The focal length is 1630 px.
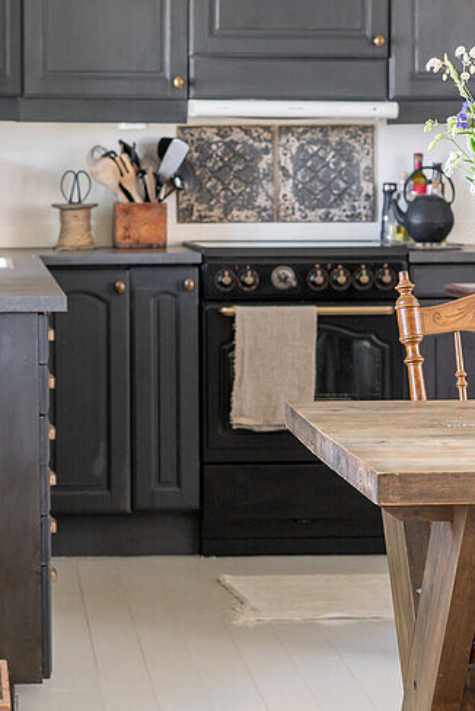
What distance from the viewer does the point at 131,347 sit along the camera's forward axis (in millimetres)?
5565

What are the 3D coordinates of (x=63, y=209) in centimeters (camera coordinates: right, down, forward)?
(-64, -54, 596)

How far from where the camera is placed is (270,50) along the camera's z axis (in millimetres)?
5860

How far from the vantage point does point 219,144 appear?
6270 millimetres

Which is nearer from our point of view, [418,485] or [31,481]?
[418,485]

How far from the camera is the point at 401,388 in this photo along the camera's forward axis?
18.6ft

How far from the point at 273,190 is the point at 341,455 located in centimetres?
420

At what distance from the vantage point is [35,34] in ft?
18.9

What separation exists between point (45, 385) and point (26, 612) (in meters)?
0.51

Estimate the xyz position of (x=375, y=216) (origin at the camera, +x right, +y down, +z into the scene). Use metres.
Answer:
(0.54, -0.55, 6.36)

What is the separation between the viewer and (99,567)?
5.36 meters

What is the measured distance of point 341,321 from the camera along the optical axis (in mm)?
5592

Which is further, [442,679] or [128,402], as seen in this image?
[128,402]

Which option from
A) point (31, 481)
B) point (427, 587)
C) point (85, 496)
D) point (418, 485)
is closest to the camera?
point (418, 485)

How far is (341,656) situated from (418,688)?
1724 millimetres

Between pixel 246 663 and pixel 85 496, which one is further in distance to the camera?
pixel 85 496

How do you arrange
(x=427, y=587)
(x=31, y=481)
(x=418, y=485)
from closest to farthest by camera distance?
(x=418, y=485) < (x=427, y=587) < (x=31, y=481)

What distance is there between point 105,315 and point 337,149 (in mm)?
1326

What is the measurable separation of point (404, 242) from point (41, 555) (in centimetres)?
281

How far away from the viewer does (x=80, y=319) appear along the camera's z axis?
18.2 ft

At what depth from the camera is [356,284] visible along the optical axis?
5565 mm

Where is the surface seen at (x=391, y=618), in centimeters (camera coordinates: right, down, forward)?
(43, 74, 457)

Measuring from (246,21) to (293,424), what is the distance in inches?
137
